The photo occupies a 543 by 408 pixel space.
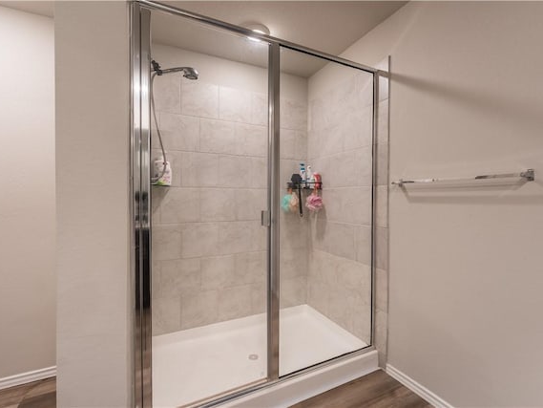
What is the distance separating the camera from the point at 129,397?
1193 millimetres

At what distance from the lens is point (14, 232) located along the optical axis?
1703 mm

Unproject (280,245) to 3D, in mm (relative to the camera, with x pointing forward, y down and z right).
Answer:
(1648, 247, 53)

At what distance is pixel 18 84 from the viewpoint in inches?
65.9

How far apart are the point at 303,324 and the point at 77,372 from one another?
143 centimetres

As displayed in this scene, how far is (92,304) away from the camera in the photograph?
111 cm

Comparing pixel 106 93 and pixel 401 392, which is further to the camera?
pixel 401 392

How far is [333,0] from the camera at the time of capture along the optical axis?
162cm

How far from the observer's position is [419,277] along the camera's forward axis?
1559mm

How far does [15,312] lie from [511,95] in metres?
2.89

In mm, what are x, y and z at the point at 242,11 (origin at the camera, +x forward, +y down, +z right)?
(1698, -1184, -175)

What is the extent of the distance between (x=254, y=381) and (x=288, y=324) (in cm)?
52

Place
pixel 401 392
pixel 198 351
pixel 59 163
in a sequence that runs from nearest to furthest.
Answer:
pixel 59 163, pixel 401 392, pixel 198 351

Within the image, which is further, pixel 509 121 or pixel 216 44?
pixel 216 44

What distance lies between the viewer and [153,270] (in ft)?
4.68

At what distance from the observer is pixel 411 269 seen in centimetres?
161

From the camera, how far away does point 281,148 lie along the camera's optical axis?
166 centimetres

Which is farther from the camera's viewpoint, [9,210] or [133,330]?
[9,210]

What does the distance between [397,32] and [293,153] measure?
0.98 m

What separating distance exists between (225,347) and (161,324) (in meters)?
0.48

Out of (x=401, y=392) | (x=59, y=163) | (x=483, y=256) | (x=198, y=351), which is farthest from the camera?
(x=198, y=351)

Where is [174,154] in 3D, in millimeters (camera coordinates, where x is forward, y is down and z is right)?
(1767, -317, -620)

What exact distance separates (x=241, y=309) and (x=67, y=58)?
5.76ft
